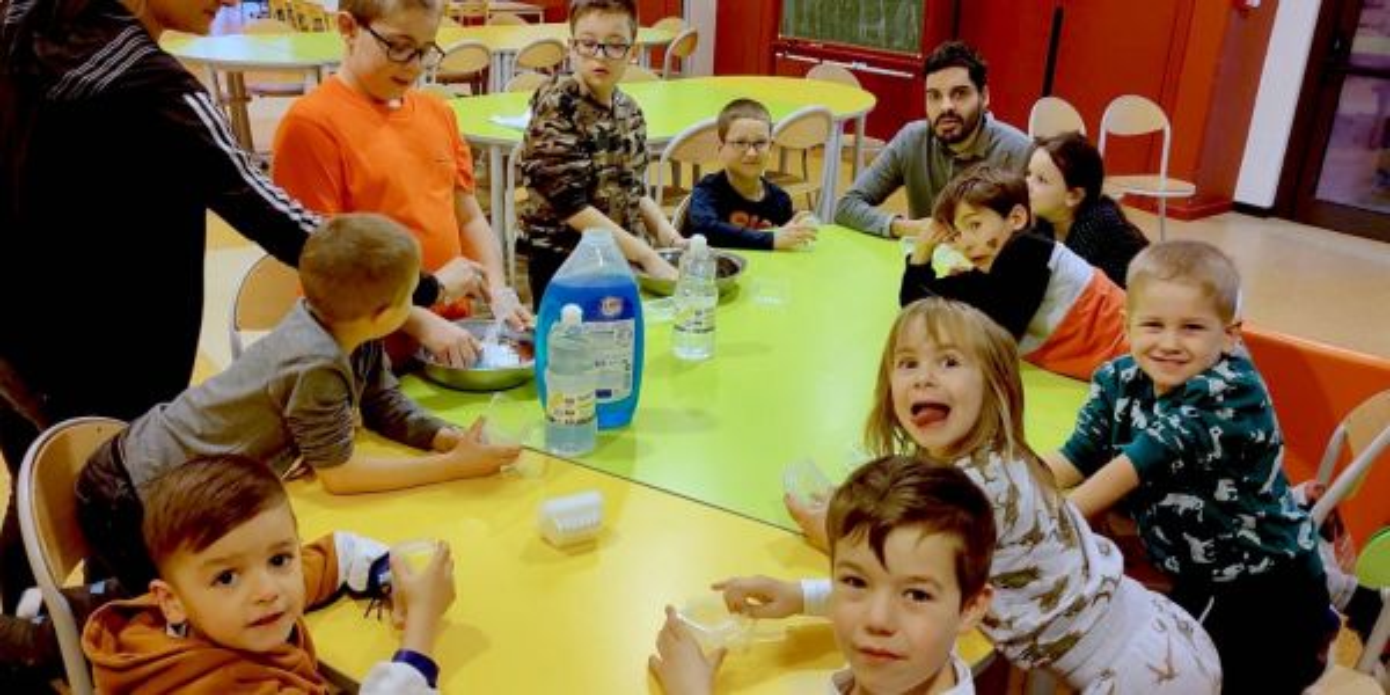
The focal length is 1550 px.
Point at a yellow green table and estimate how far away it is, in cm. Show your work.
Pixel: (763, 383)
Edges: (434, 411), (1083, 383)
Apparent size = sqrt((1083 - 434)^2 + (411 - 383)^2) = 650 px
Physical size: about 112.2 cm
Distance from the camera = focal length * physical size / apparent size = 1550 * 112.2 / 650 = 267.6 cm
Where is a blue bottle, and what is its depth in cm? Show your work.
Pixel: (601, 323)
Edges: (584, 232), (615, 427)
Apparent size = sqrt((615 - 584)^2 + (427 - 232)^2) = 197 px
Physical size: about 30.7 cm
Distance from the camera = focal length * physical size / apparent size = 1550 * 30.7 / 197 = 241.5 cm
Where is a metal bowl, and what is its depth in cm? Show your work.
Pixel: (485, 371)
Edges: (425, 374), (533, 353)
Apparent size = sqrt((533 - 425)^2 + (374 - 353)^2) = 110 px
Physical size: about 18.5 cm
Distance from the camera = focal length * physical size / apparent size = 1550 * 18.5 / 110 = 260.7 cm
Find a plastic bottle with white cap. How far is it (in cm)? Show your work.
Pixel: (571, 388)
Edges: (568, 304), (571, 455)
Apparent size = sqrt((571 - 568)^2 + (455 - 304)^2) = 151 px
Physical size: about 22.8 cm
Distance from the camera = focal length * physical size / apparent size = 1550 * 22.8 / 151 = 234.0 cm
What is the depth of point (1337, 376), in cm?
269.9
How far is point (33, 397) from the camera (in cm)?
234.4
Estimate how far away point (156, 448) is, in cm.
214.2
